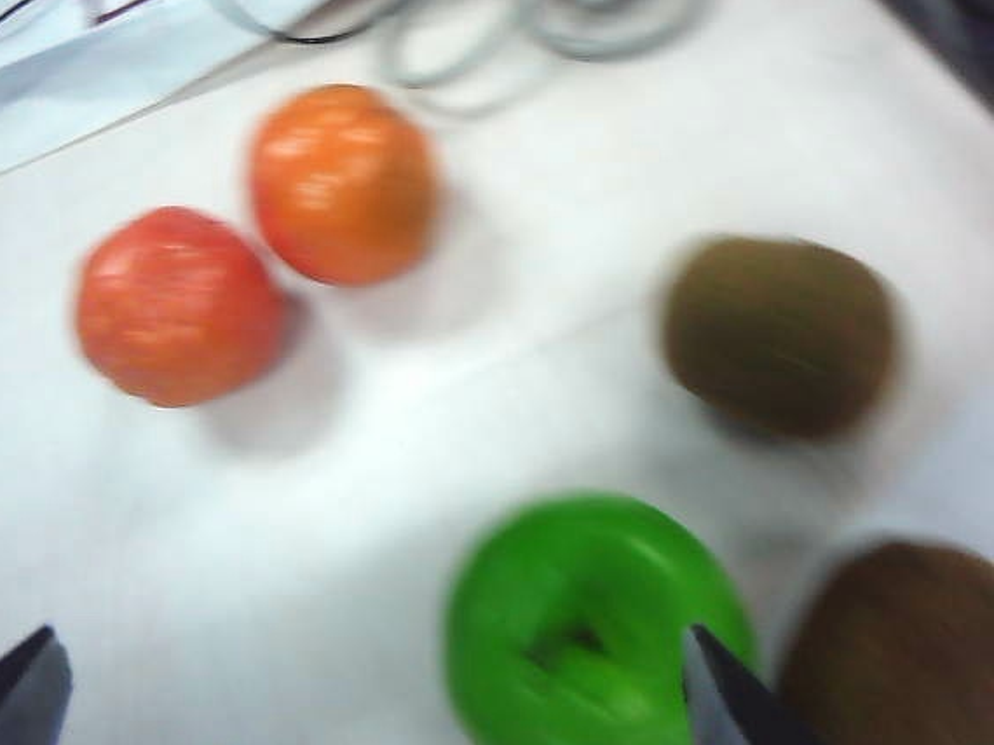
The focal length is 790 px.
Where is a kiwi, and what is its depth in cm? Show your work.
Location: (778, 325)
Edges: (744, 422), (814, 245)
Apparent size = √((814 − 744)² + (422 − 245)²) = 190 px
Real size ≈ 5.6 cm
Depth = focal length × real size ÷ apparent size = 790 × 5.6 ÷ 190 = 23.3 cm
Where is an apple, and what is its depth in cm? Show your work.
Location: (578, 599)
Edges: (445, 621), (747, 621)
Apparent size = 747 − 445 = 302 px
Real size ≈ 7.5 cm
Depth = focal length × real size ÷ apparent size = 790 × 7.5 ÷ 302 = 19.6 cm
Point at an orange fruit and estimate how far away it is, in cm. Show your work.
Location: (344, 191)
Edges: (319, 87), (368, 284)
Apparent size = √((368 − 319)² + (284 − 87)²) = 203 px
Real size ≈ 7.5 cm
Depth = focal length × real size ÷ apparent size = 790 × 7.5 ÷ 203 = 29.2 cm
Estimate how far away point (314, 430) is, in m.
0.316
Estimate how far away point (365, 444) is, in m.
0.307
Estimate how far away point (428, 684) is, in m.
0.262
